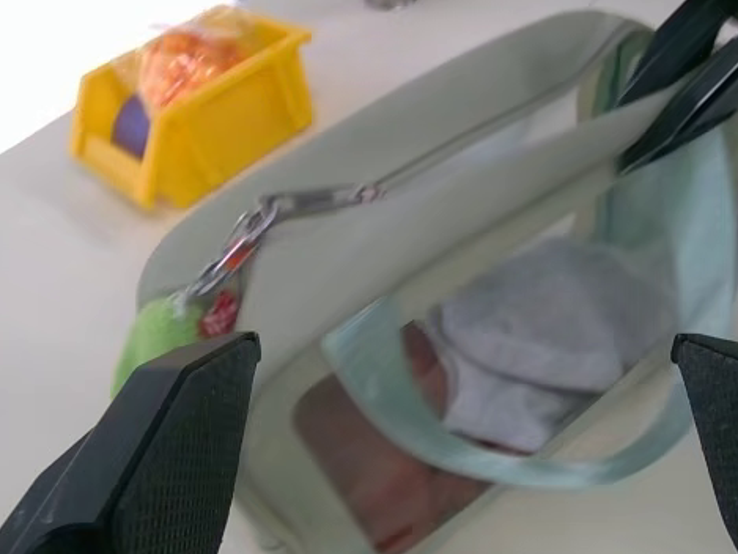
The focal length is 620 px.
Along the camera's viewing axis, point (51, 214) is 509 mm out.
Weighing point (496, 425) against point (195, 540) for camera distance, the nearer is point (195, 540).
In the depth comparison of point (120, 170) and point (516, 424), the closer one is point (516, 424).
Of point (178, 183) and point (161, 436), the one with the larger depth is point (178, 183).
